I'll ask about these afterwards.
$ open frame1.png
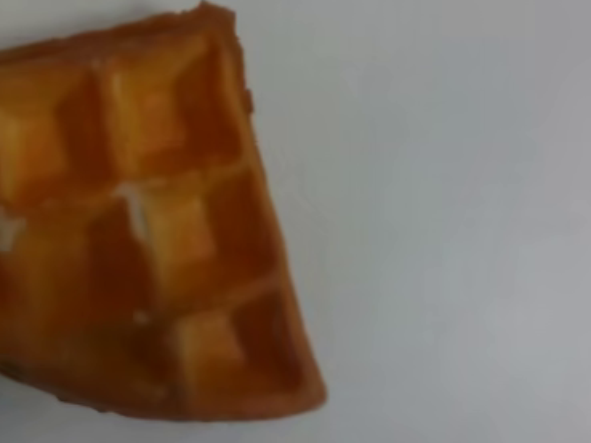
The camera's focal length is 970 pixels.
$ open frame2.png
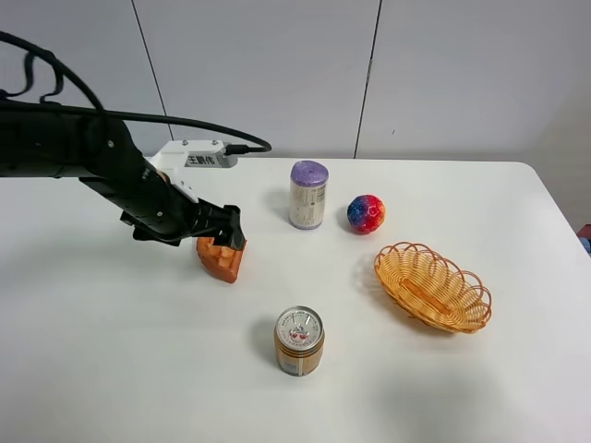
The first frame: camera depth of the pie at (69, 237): 16.3 cm
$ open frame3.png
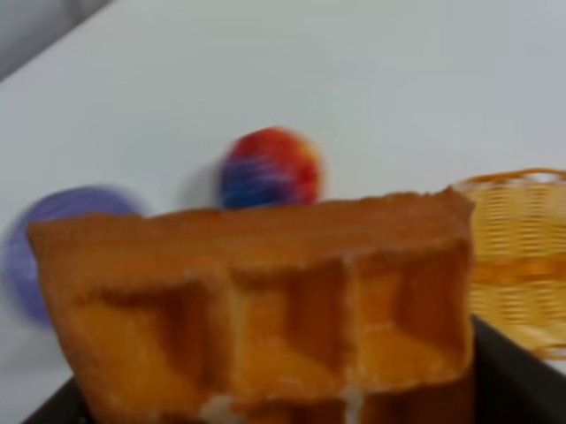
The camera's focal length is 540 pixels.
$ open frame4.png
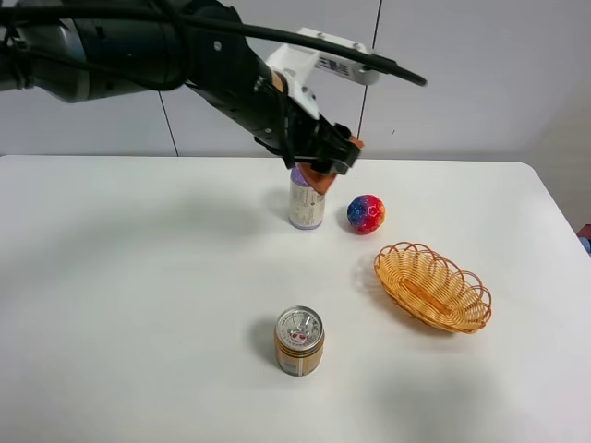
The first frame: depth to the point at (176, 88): 17.1 cm
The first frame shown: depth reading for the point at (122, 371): 16.8 cm
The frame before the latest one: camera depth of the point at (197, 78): 42.5 cm
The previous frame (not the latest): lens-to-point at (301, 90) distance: 42.1 cm
